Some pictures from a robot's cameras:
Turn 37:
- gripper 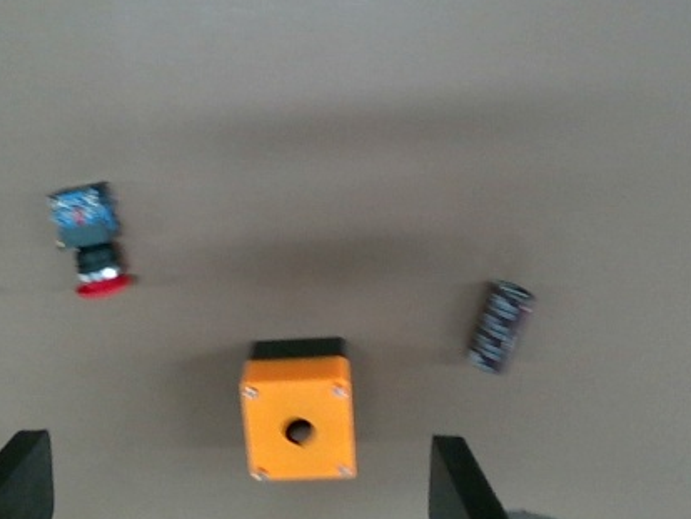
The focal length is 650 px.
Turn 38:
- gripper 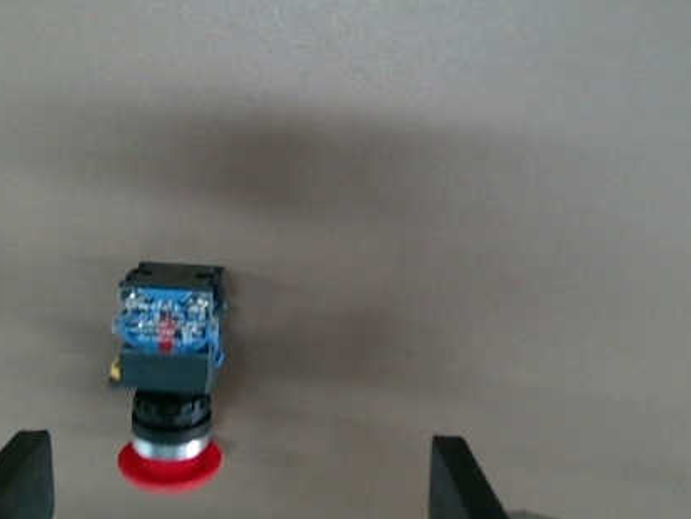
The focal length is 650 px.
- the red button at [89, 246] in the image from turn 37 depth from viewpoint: 439 millimeters
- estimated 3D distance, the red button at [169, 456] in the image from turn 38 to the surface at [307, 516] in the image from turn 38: 77 millimeters
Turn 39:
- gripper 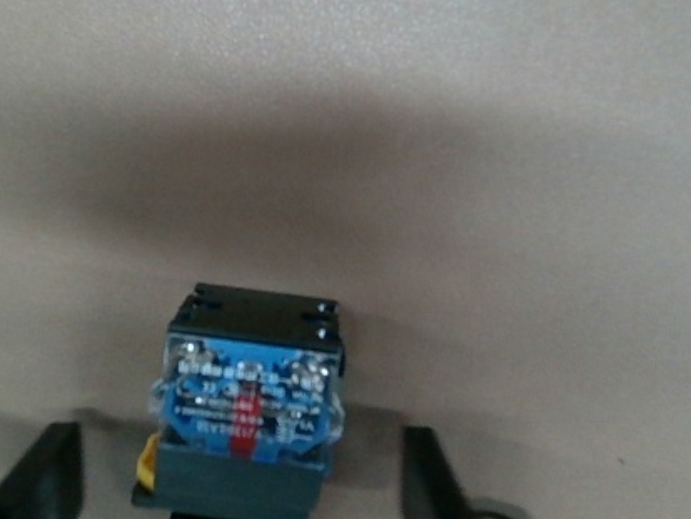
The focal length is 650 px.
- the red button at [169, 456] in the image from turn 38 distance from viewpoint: 232 millimeters
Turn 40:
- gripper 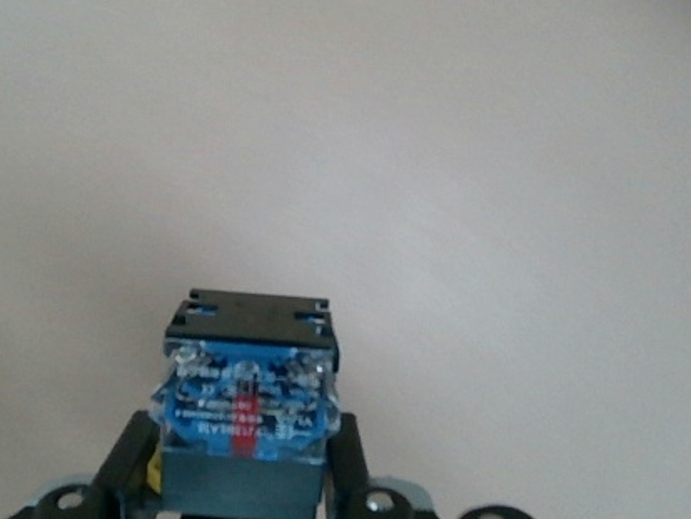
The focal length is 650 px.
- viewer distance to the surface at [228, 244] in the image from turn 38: 241 millimeters
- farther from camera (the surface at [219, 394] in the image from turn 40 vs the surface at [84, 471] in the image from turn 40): the surface at [84, 471] in the image from turn 40
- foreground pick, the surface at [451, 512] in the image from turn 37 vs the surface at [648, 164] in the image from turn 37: the surface at [451, 512] in the image from turn 37
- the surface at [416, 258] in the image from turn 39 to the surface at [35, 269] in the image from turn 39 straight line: 86 millimeters
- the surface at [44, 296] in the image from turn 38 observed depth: 244 millimeters
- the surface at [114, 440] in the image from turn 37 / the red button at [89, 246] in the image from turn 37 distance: 181 millimeters
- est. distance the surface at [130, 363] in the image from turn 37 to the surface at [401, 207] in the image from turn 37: 242 millimeters
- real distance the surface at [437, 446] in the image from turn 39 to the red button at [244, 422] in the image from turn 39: 44 millimeters
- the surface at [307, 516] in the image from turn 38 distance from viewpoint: 280 millimeters
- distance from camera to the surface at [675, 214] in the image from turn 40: 411 millimeters
